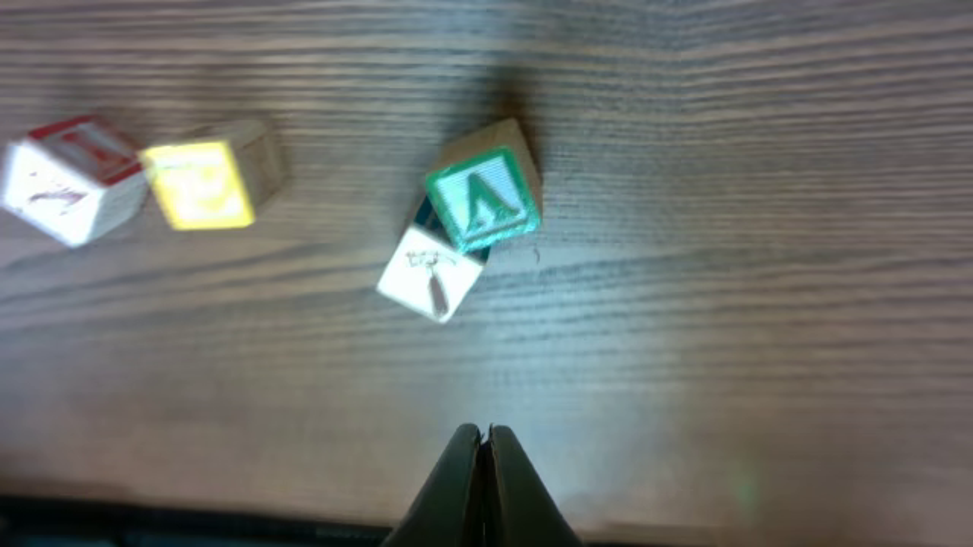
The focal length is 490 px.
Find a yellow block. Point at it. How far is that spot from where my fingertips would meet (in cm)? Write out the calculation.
Where the fingertips would meet: pixel (481, 452), depth ≈ 9.5 cm
Yellow block: pixel (198, 181), depth ≈ 16.2 cm
Forward = object depth − fingertip depth = 16.2 − 9.5 = 6.7 cm
Right of the fingertips ≈ -9.4 cm
Down from the fingertips ≈ -6.5 cm
Distance = √(forward² + right² + down²) = √(6.7² + (-9.4)² + (-6.5)²) = 13.2 cm
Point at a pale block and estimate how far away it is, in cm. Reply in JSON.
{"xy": [431, 277], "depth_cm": 17.3}
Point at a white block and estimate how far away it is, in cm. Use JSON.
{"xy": [61, 180], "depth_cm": 16.8}
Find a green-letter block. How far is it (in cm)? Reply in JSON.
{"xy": [485, 193], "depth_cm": 14.6}
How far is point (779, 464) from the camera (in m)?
0.246
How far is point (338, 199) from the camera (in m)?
0.194
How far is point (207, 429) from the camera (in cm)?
28.2
